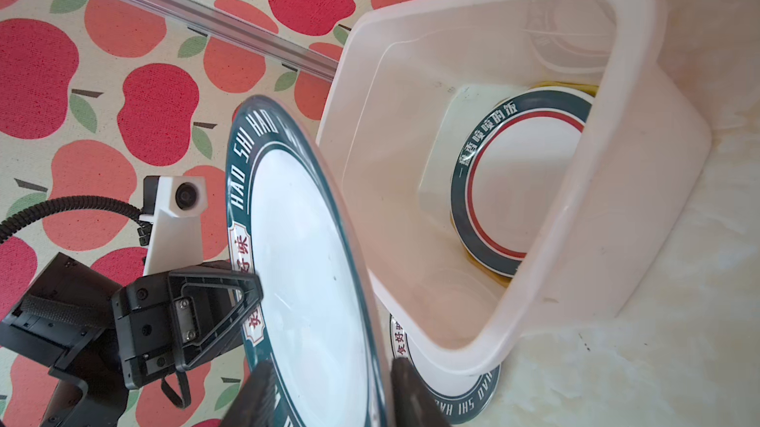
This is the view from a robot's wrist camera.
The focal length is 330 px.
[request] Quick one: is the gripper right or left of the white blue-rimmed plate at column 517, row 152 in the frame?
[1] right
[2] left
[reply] [2]
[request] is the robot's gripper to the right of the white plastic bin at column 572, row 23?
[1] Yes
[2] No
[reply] [2]
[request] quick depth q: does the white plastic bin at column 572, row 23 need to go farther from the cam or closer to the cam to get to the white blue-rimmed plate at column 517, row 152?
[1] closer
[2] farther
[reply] [2]
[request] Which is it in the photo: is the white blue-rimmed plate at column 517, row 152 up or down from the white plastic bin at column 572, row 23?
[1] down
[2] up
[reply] [1]
